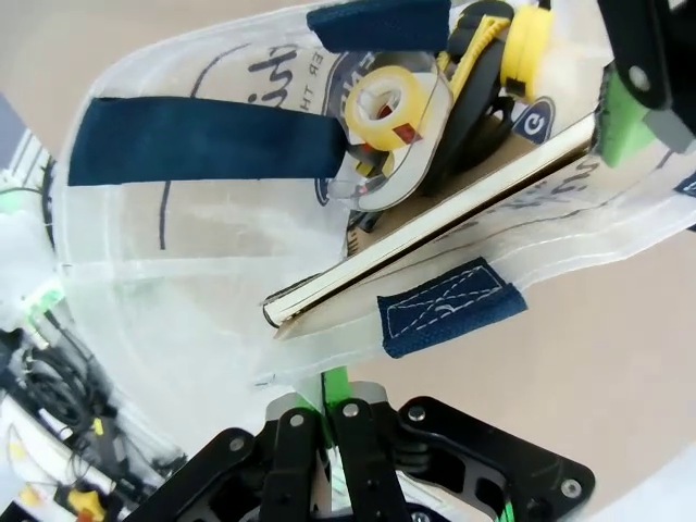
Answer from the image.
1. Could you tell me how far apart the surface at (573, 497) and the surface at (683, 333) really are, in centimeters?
49.1cm
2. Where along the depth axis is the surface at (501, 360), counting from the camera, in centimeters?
38.8cm
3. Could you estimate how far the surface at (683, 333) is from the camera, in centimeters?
36.7cm
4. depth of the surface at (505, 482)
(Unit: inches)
2.9in
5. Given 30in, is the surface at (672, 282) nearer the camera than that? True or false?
true
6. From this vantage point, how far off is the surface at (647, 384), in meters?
0.402m
